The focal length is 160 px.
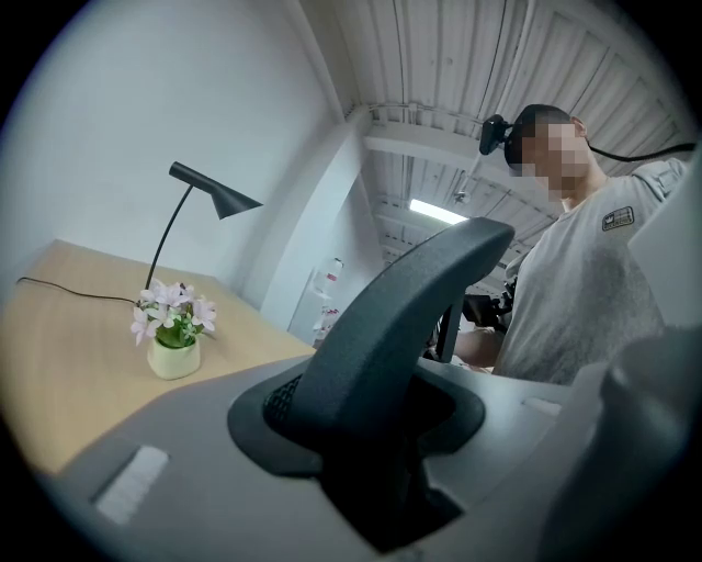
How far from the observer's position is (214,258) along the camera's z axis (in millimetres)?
929

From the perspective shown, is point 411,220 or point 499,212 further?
point 411,220

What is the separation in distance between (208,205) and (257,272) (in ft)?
2.092

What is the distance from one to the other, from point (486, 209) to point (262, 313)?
10.499ft

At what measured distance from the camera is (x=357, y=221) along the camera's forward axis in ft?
9.672

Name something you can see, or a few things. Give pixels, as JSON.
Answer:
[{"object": "backrest", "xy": [402, 313]}]

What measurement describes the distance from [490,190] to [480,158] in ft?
2.726

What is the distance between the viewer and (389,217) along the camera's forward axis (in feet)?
10.814

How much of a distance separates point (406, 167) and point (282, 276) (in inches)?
88.01

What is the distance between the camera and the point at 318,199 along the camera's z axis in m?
1.351

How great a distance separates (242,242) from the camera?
110.1 cm

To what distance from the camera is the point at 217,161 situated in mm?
682

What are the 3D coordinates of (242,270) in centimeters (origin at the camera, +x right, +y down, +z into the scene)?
(-90.0, -4.6, 119.3)

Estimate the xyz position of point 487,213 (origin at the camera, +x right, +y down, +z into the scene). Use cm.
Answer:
(213.3, -100.5, 212.7)

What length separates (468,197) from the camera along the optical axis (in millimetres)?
1465

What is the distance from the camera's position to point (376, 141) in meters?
1.475

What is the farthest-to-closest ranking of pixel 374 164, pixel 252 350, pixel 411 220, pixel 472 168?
1. pixel 411 220
2. pixel 374 164
3. pixel 472 168
4. pixel 252 350

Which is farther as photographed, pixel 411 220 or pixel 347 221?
pixel 411 220
